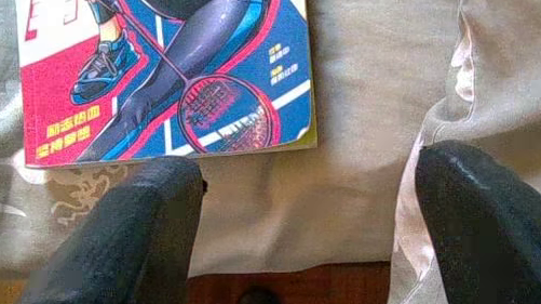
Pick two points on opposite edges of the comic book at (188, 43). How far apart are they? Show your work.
Actual size ≈ 15.4 cm
Edge pixels: (20, 55), (308, 35)
Size in the image = √((308 - 20)² + (55 - 35)²) = 289 px
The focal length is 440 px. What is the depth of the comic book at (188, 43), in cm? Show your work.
Depth = focal length · actual size / size in the image = 440 · 15.4 / 289 = 23.4 cm
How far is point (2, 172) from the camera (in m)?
0.24
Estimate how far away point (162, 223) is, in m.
0.07
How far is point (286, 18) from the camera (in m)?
0.22
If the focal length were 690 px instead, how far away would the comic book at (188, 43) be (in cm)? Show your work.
Depth = focal length · actual size / size in the image = 690 · 15.4 / 289 = 36.8 cm
